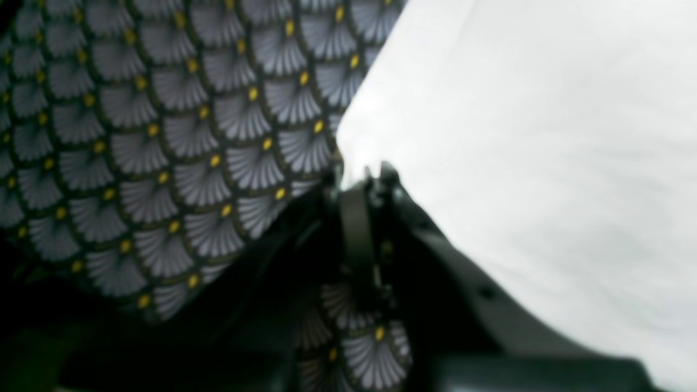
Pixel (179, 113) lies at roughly 158 millimetres from the camera.
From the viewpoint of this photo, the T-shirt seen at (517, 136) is 149 millimetres away.
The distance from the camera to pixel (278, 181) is 155 millimetres.
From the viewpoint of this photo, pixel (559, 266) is 140 millimetres away.
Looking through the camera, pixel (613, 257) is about 138 millimetres away.
